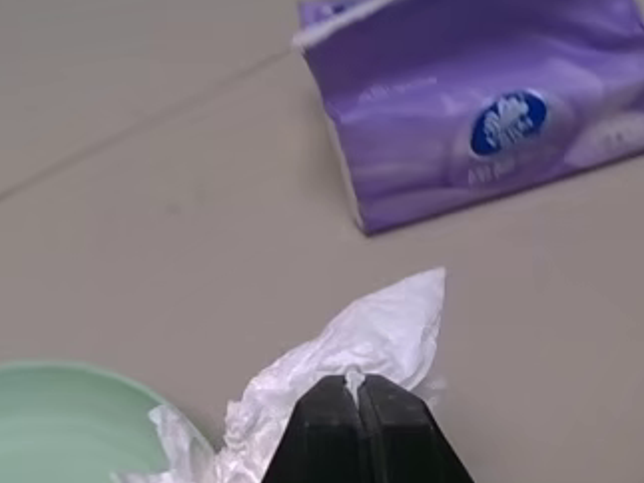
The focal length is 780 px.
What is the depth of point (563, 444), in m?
0.226
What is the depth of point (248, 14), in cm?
44.9
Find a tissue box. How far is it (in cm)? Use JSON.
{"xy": [501, 70], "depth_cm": 26.2}
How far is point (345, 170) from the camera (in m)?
0.285
